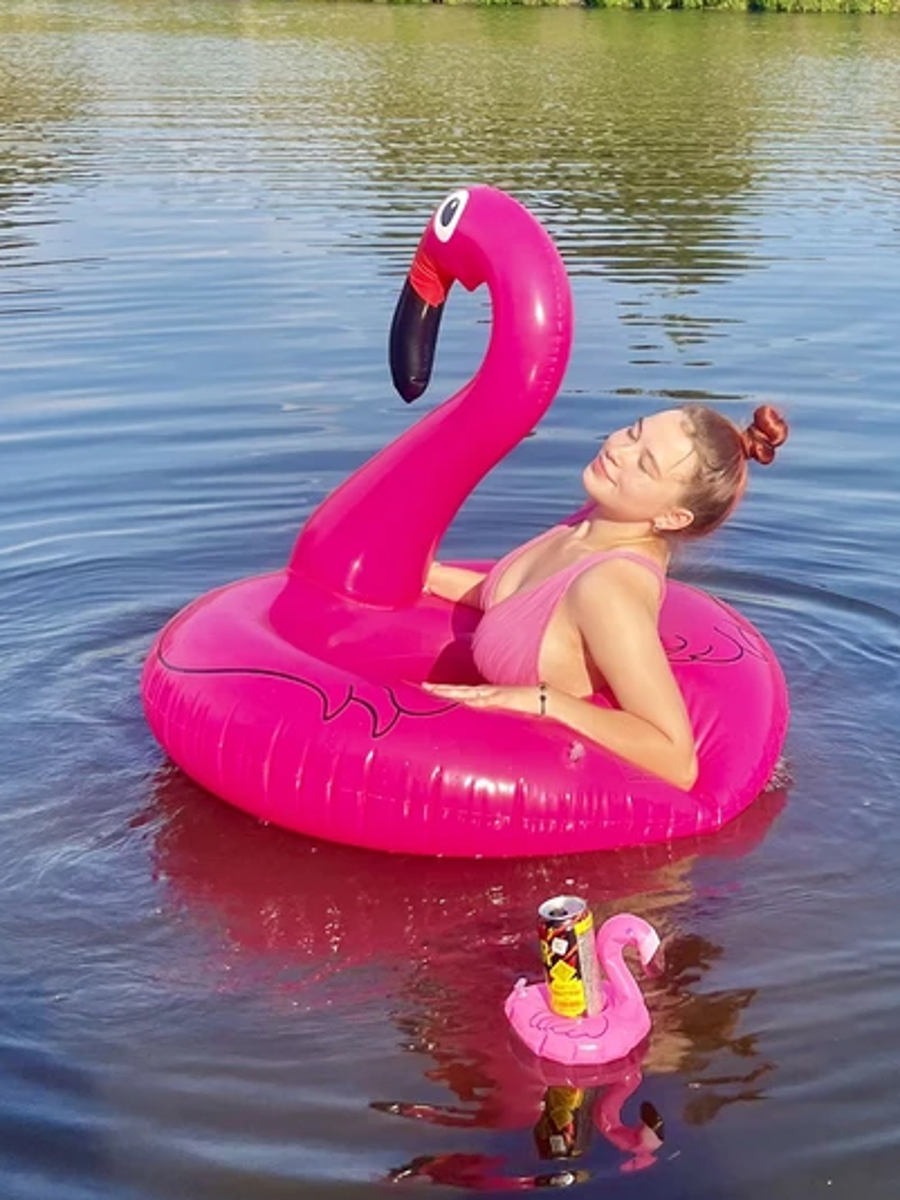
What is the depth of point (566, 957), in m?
3.594
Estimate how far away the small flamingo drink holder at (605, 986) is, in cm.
364.3
